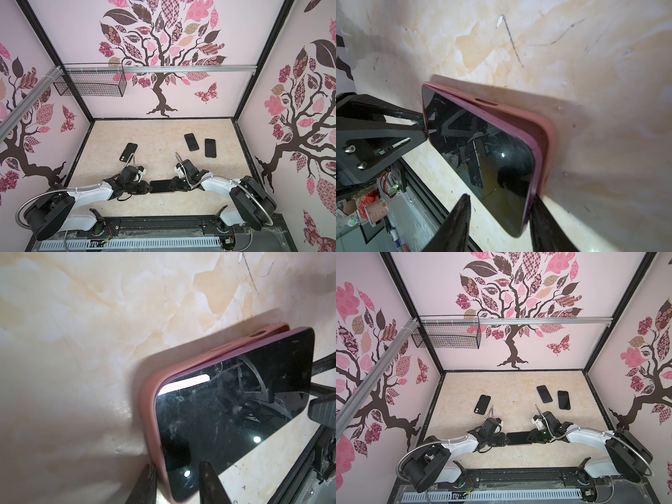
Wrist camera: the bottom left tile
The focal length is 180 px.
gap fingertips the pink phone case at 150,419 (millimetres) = 35
